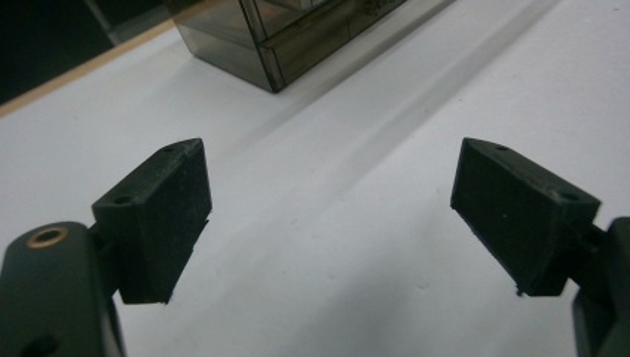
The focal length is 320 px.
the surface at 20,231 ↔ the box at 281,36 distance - 8 inches
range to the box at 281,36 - 8 inches
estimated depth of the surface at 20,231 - 8 inches
